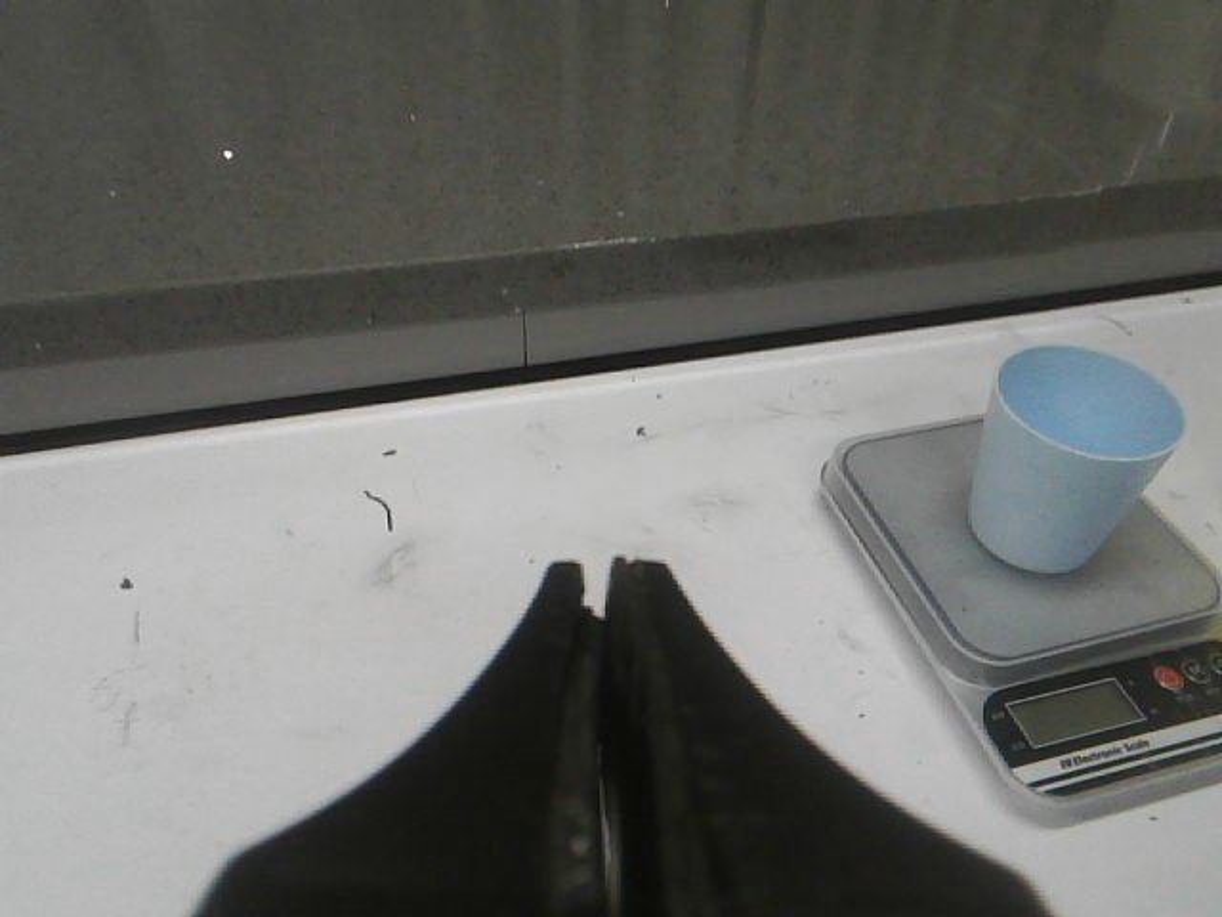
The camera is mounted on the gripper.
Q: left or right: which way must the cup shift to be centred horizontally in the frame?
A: left
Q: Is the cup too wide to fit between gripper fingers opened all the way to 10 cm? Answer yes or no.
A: no
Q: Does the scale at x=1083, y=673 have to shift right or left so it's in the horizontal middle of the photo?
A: left
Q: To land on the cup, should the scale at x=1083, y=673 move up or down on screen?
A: up
